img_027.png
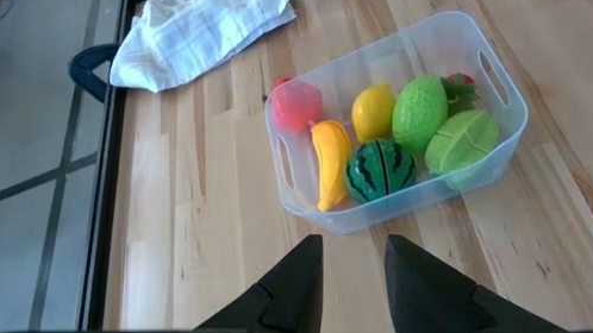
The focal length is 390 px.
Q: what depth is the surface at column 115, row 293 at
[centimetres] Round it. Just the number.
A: 45
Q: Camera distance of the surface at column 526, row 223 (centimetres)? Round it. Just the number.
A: 30
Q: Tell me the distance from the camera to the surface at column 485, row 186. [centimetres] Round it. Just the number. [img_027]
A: 33
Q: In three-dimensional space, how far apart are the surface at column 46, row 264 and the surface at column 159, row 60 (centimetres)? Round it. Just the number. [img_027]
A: 177
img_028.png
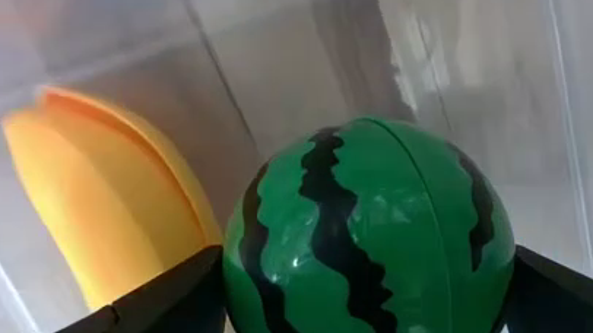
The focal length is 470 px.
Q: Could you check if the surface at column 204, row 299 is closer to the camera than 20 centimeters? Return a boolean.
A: true
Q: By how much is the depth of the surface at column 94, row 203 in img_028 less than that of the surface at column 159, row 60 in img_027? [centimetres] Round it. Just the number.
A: 47
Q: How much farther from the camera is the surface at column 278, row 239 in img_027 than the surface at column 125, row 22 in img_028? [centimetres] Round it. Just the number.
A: 26
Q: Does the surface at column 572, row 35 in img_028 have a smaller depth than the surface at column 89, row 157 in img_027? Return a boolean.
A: true
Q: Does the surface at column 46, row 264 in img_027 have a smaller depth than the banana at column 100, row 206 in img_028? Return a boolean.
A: false
